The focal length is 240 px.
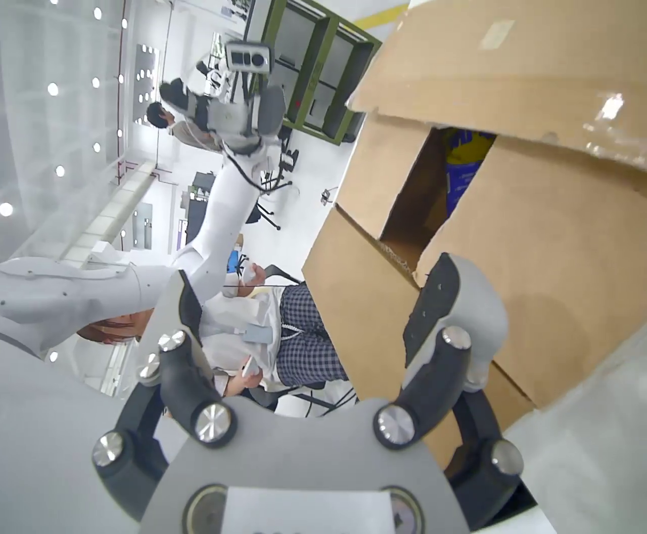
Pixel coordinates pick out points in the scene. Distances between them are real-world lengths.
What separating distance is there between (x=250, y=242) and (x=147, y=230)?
126.97 inches

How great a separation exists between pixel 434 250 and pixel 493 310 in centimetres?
12.1

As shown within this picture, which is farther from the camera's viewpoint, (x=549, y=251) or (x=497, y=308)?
(x=549, y=251)

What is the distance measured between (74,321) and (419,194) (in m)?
0.570

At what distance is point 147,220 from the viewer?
18.080 feet

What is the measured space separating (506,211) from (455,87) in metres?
0.094

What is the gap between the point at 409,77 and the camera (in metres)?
0.208

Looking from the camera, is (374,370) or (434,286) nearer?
(434,286)

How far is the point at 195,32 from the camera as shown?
4819mm

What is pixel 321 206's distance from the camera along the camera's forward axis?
2118 mm

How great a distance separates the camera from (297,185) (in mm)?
2627

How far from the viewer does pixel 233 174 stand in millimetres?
442

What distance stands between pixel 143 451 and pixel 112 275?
0.487 metres

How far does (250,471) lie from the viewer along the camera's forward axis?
0.158 ft

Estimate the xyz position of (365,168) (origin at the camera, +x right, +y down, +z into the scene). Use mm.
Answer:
(65, -111, 293)

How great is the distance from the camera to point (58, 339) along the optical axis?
1.206 ft

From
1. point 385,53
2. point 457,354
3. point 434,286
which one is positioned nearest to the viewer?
point 457,354

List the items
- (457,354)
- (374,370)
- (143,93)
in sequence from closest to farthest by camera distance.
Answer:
(457,354) → (374,370) → (143,93)

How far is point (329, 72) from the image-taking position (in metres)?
1.691

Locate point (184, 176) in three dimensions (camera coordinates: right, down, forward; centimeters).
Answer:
(-308.6, -197.4, 578.9)

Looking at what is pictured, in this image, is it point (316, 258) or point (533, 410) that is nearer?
point (533, 410)

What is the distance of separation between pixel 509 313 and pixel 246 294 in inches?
39.65

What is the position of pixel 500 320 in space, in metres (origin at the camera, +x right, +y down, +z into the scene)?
(0.060, 0.020, 0.073)
